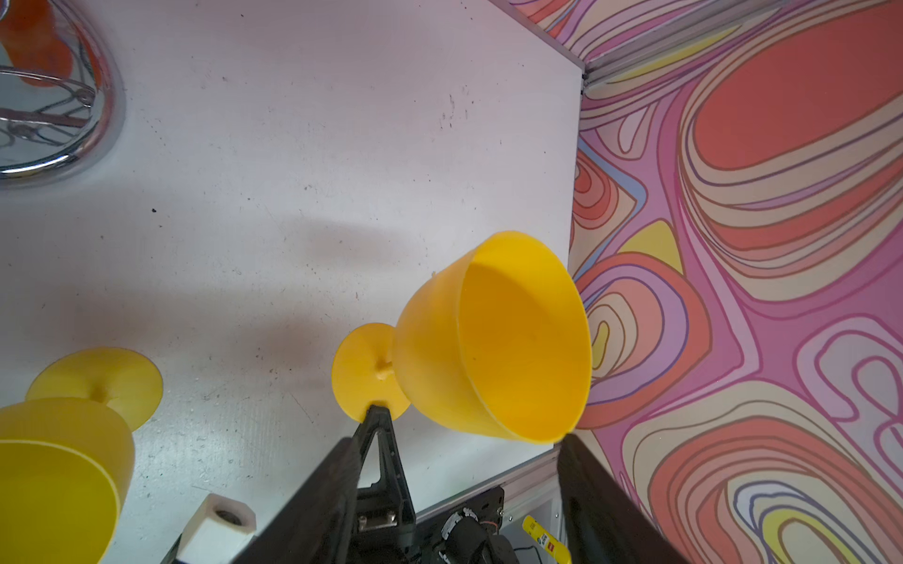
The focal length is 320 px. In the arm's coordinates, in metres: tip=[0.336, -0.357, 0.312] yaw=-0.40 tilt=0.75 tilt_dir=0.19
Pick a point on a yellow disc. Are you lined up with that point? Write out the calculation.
Yellow disc: pixel (365, 384)
Spot straight below the gripper: (274, 312)
Gap right in the image ≈ 0.038 m
Gap up in the image ≈ -0.038 m
Image right, in the arm's axes = (cos(yaw), sin(yaw)) = (cos(-0.40), sin(-0.40)) = (0.921, -0.389)
Image up, in the arm's axes = (-sin(yaw), cos(yaw)) = (0.389, 0.921)
Move = gap right × image right + gap up × image up = 0.038 × (0.921, -0.389) + (-0.038) × (0.389, 0.921) = (0.020, -0.050) m
New position = tip + move = (0.336, -0.357) + (0.020, -0.050) = (0.356, -0.407) m
Length of the move = √(0.020² + (-0.050)²) = 0.054 m
Lined up (within 0.02 m)? 0.054 ≥ 0.02, so no
